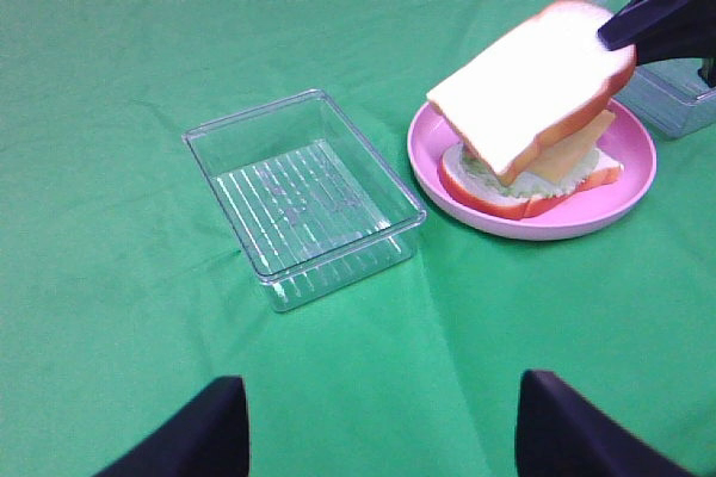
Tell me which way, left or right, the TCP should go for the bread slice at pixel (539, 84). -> I'm going with right.
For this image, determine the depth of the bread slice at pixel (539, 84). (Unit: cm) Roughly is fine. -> Estimated at 41 centimeters.
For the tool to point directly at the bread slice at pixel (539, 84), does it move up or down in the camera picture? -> I'd say up.
